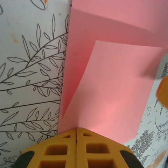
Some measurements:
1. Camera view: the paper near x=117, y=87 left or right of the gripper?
right
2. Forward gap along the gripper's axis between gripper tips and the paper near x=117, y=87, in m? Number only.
0.017
